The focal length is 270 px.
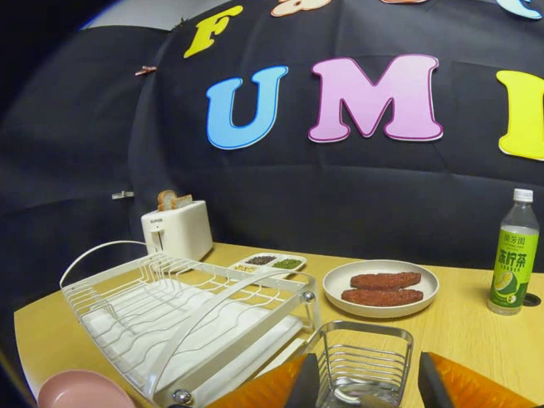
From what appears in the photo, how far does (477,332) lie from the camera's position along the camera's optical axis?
0.777 ft

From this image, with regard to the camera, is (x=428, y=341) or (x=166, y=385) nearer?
(x=166, y=385)

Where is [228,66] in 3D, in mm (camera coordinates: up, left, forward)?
(567, 210, 863)

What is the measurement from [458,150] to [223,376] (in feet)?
2.27

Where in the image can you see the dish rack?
[183, 326]

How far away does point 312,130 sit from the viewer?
0.72 metres

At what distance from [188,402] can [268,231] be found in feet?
2.21

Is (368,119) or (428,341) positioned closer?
(428,341)

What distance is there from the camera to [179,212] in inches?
25.28

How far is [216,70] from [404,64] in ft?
2.12

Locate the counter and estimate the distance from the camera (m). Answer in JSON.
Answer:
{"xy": [539, 356], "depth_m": 0.144}

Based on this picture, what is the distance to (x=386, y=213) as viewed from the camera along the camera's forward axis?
0.64 m

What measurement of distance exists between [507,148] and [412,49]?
407 millimetres

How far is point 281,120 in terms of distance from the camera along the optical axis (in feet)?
2.51

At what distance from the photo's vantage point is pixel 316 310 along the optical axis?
32.6 centimetres

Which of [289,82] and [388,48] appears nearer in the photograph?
[388,48]

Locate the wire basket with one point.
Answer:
(359, 384)

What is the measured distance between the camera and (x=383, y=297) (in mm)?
369

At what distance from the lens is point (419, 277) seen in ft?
1.37

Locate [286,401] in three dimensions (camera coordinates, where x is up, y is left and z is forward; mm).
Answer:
(-88, 3, 82)
